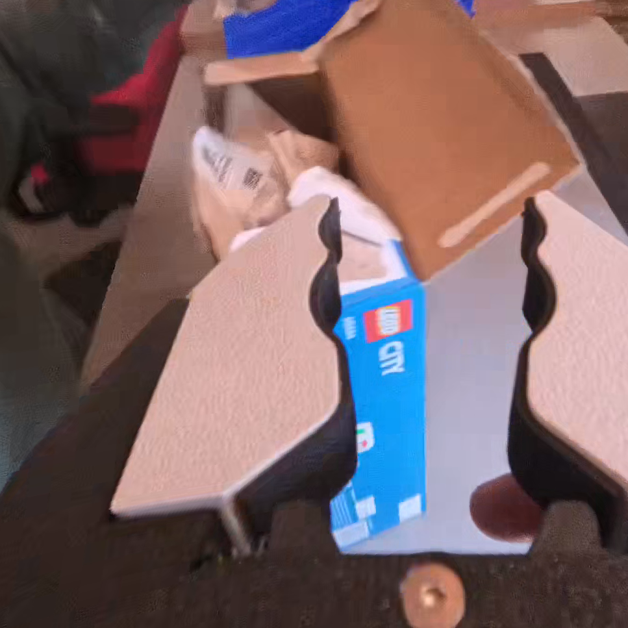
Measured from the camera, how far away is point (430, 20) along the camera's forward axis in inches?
9.58

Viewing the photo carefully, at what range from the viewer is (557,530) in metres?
0.058

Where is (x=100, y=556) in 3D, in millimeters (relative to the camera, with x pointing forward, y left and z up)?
(68, 21, -25)

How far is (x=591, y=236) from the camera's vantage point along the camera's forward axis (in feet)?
0.319

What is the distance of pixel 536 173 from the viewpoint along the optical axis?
18.2 centimetres

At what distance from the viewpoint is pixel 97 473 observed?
7.6cm

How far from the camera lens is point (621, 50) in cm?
73.0

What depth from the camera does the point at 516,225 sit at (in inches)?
21.67

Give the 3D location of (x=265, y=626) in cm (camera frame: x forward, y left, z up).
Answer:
(5.5, 0.3, -2.8)

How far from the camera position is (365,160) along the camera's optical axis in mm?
254

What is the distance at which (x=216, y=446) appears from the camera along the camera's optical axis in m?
0.076
